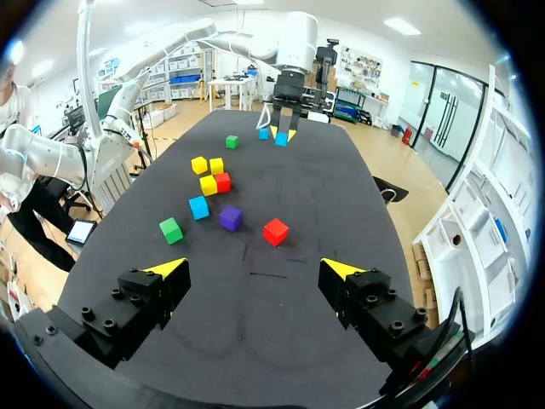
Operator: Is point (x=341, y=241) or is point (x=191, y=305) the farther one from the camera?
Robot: Point (x=341, y=241)
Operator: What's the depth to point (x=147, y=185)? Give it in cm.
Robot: 39.5 cm
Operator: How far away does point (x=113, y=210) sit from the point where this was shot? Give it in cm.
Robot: 32.4 cm
